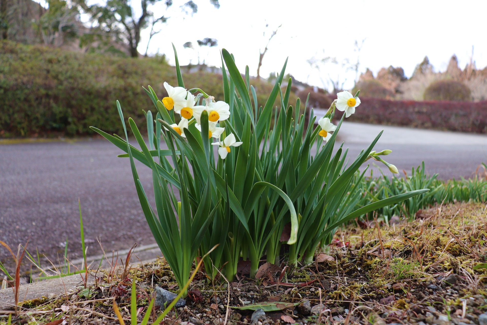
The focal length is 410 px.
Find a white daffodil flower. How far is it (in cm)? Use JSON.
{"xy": [213, 111], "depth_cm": 45.6}
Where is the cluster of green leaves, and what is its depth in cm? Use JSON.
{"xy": [245, 180], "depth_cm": 52.5}
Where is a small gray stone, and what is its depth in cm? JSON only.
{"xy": [166, 298], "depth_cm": 50.8}
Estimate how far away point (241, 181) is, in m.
0.519
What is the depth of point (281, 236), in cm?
58.1
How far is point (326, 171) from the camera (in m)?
0.563
